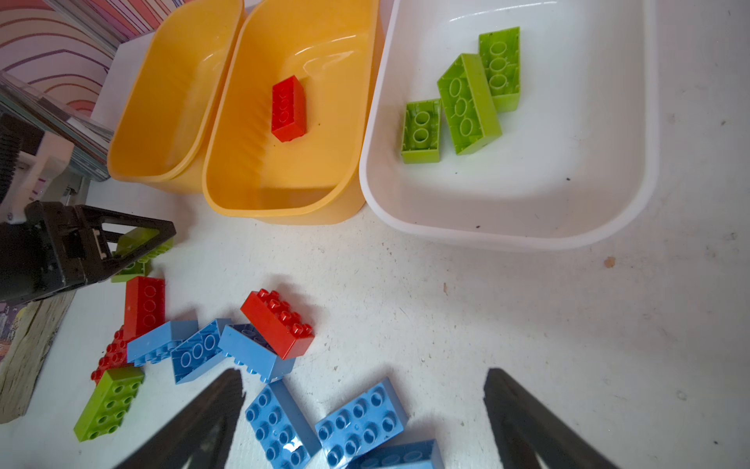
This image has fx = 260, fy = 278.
Relative to the lime green lego at (462, 83), is a leftward gripper move in the camera view a move away from or toward it?
Answer: Away from.
To drop the green brick at (501, 43) out of the shot soonest, which way should the camera pan, right or left?
Answer: Left.
